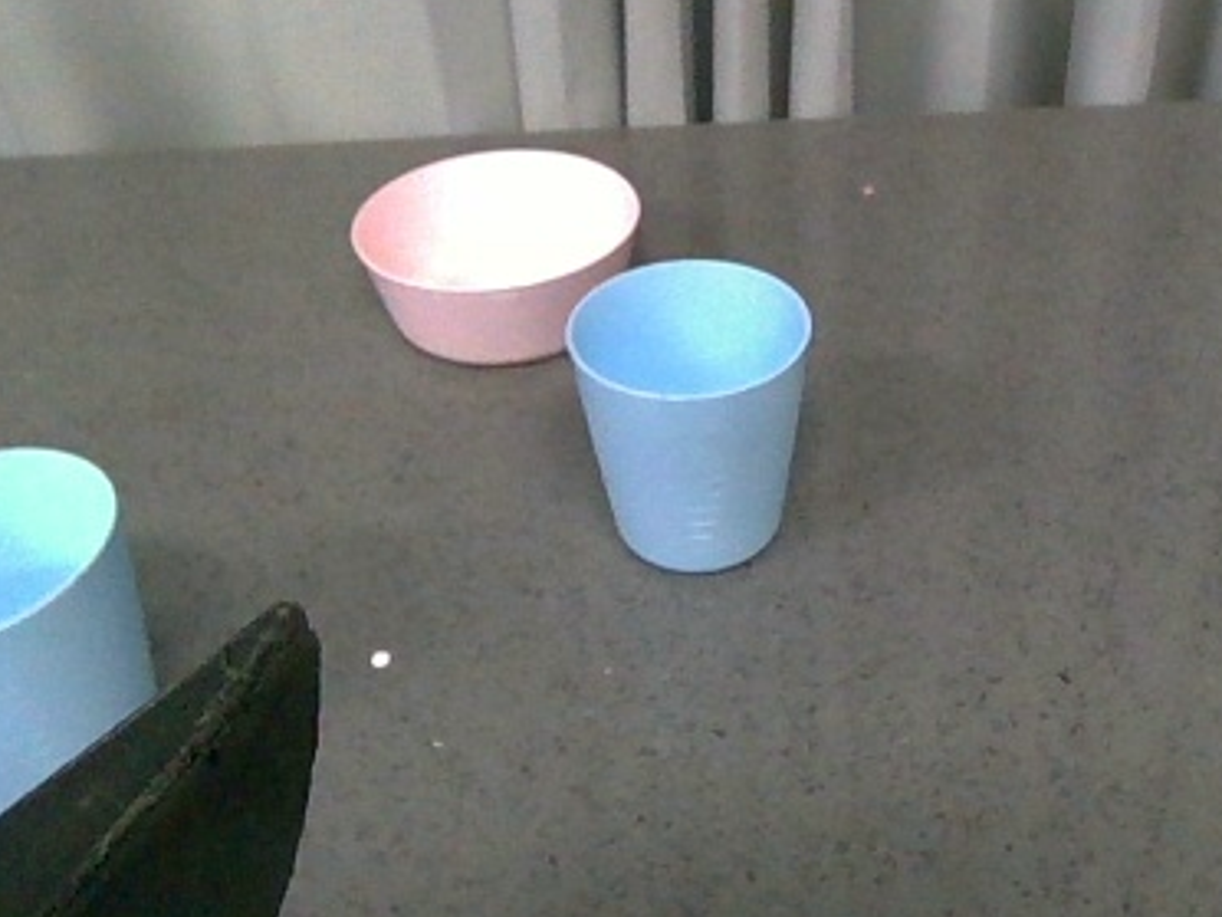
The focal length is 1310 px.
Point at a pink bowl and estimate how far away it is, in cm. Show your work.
Position in the image: (477, 244)
Opposite edges: (356, 256), (625, 256)
Apparent span = 625 - 356 = 269 px
Physical span ≈ 11.2 cm
Depth = focal length * physical span / apparent span = 1310 * 11.2 / 269 = 54.5 cm
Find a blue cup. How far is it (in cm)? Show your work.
Position in the image: (684, 343)
Opposite edges: (689, 261), (689, 570)
Apparent span = 570 - 261 = 309 px
Physical span ≈ 10.3 cm
Depth = focal length * physical span / apparent span = 1310 * 10.3 / 309 = 43.7 cm
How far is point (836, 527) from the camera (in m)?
0.449
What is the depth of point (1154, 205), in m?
0.642
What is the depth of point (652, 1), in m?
0.685
